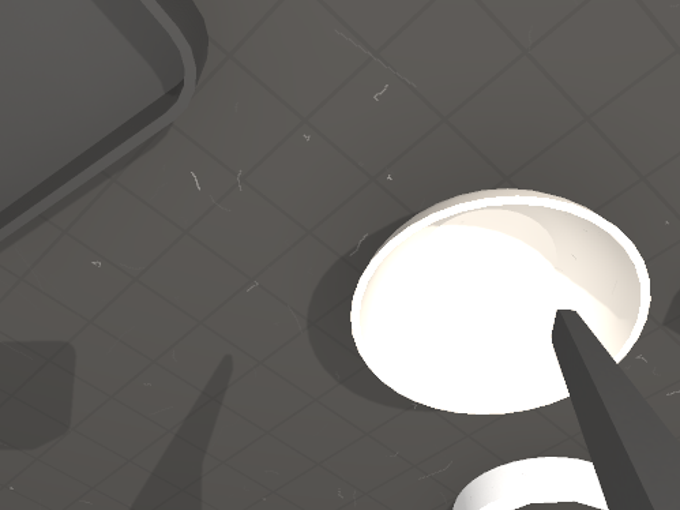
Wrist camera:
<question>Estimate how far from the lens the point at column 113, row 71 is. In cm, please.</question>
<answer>23.8</answer>
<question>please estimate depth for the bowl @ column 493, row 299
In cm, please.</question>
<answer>29.5</answer>
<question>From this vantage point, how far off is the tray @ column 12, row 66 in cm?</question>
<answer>23.7</answer>
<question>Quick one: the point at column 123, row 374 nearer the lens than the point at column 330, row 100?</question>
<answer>No.</answer>
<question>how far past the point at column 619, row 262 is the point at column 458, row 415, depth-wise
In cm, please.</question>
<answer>8.6</answer>
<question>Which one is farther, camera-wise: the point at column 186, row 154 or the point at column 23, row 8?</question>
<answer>point at column 186, row 154</answer>
